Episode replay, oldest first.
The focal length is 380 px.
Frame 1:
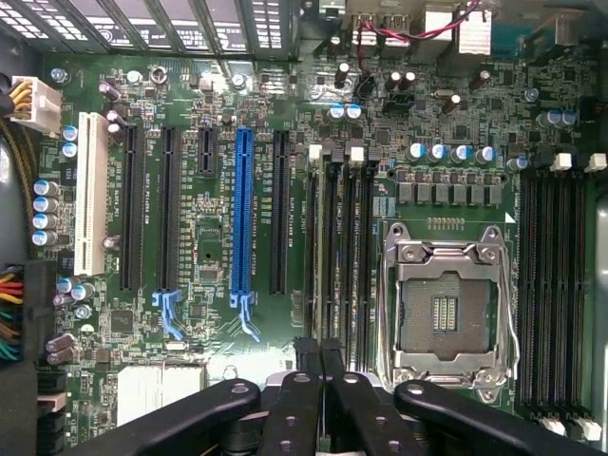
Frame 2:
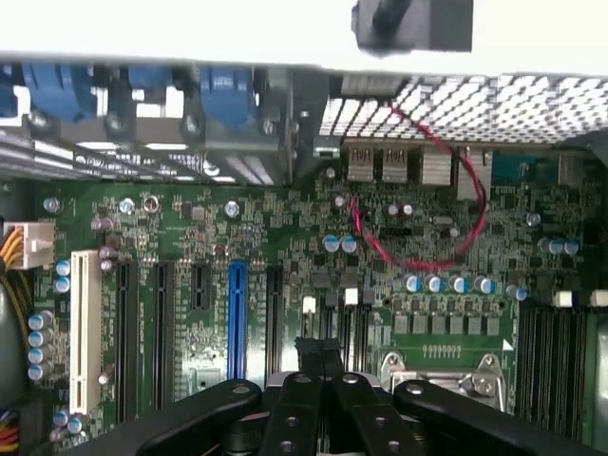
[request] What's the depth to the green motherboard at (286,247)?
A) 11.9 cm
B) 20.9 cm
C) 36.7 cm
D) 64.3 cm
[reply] B)
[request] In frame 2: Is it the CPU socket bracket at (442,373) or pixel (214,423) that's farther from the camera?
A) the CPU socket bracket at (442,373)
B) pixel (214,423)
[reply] A)
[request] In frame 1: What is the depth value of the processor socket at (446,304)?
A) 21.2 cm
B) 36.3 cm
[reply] A)
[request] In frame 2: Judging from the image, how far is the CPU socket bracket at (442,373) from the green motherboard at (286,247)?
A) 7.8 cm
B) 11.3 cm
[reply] B)
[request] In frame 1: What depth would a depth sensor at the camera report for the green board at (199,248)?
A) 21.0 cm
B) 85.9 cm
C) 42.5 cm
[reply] A)
